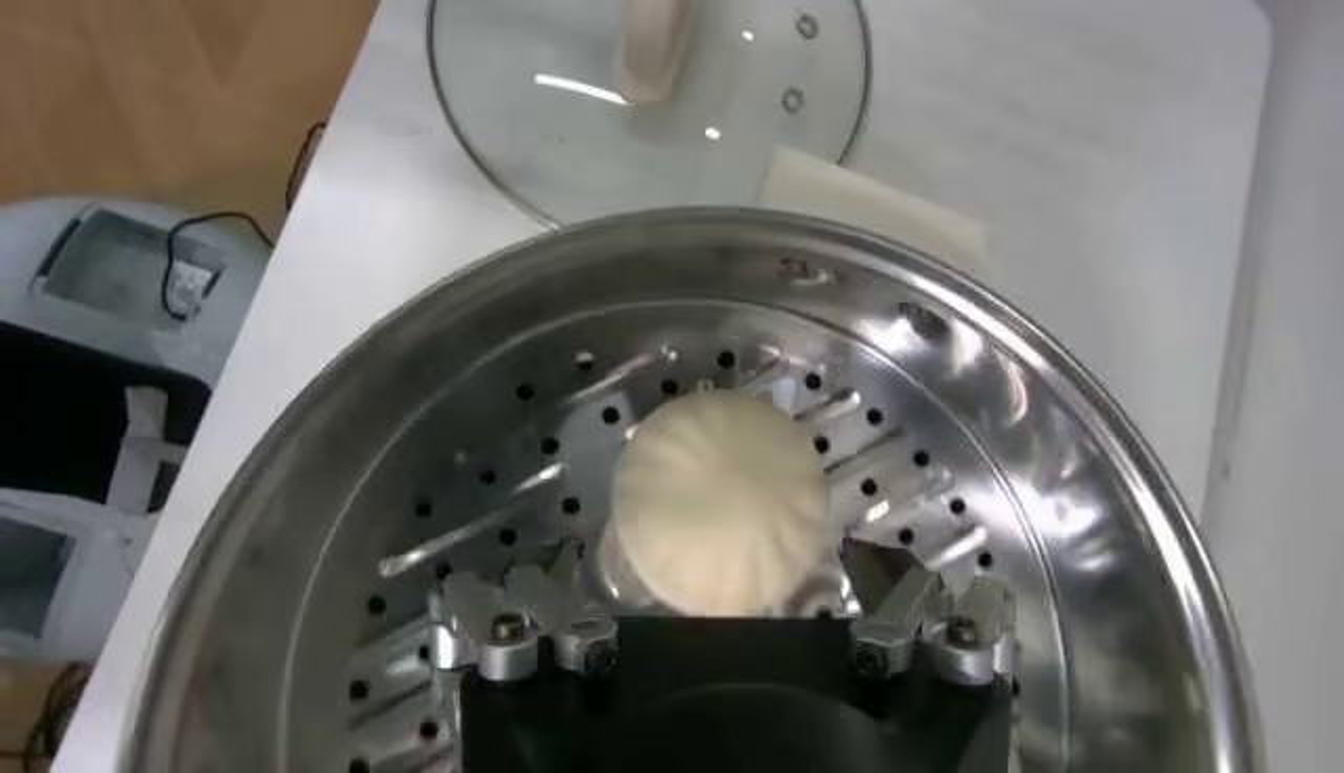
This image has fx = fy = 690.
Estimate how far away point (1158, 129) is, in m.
0.48
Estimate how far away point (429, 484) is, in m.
0.25
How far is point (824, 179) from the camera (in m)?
0.23
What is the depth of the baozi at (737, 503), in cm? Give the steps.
Actual size ≈ 6.9 cm
Edge pixels: (614, 503), (826, 503)
Size in the image = 826 − 614 = 212 px
Distance from the camera = focal length × actual size ÷ size in the image = 690 × 6.9 ÷ 212 = 22.5 cm
